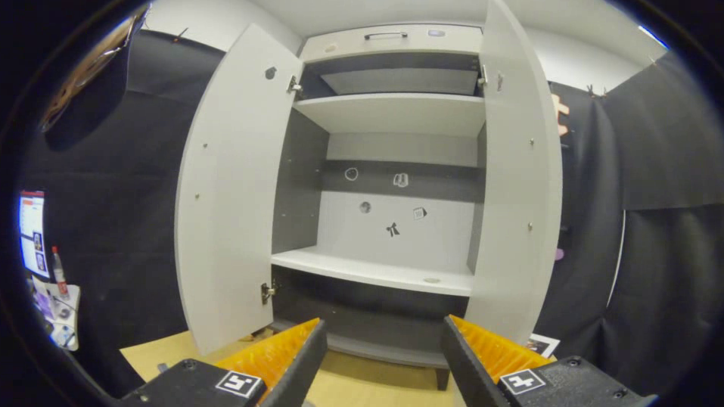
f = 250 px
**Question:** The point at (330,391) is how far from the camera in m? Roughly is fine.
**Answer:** 0.42 meters or so.

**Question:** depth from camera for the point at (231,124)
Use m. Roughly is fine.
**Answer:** 0.40 meters.

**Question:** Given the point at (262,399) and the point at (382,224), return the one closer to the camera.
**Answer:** The point at (262,399) is in front.

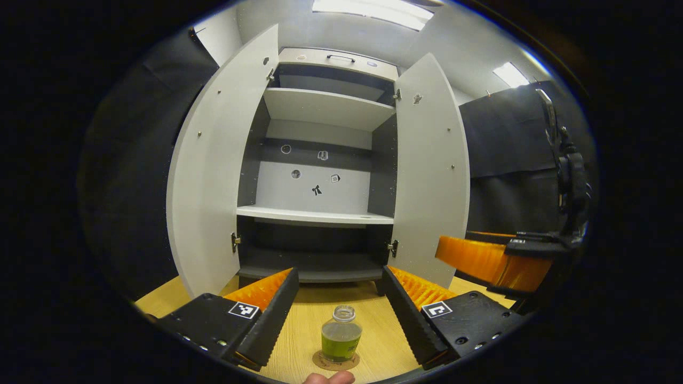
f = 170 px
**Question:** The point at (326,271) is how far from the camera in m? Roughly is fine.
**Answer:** 0.47 meters or so.

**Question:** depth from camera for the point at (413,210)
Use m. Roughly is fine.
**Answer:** 0.41 meters.

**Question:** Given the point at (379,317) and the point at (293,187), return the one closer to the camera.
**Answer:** The point at (379,317) is in front.

